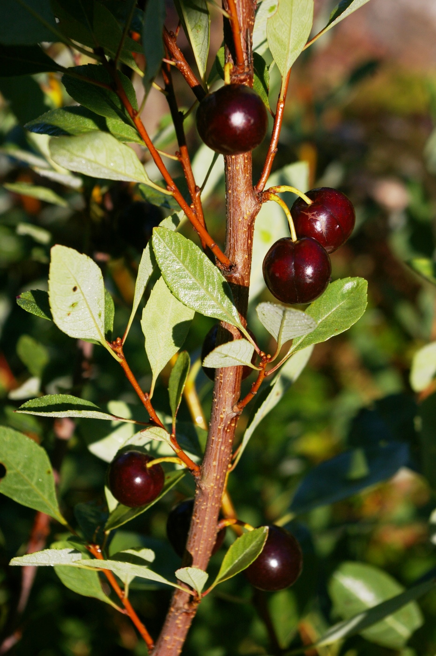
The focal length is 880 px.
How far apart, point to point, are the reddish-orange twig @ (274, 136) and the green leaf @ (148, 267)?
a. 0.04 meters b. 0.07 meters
a
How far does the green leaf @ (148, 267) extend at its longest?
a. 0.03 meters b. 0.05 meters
a
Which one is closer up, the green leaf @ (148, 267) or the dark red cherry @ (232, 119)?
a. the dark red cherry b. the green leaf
a
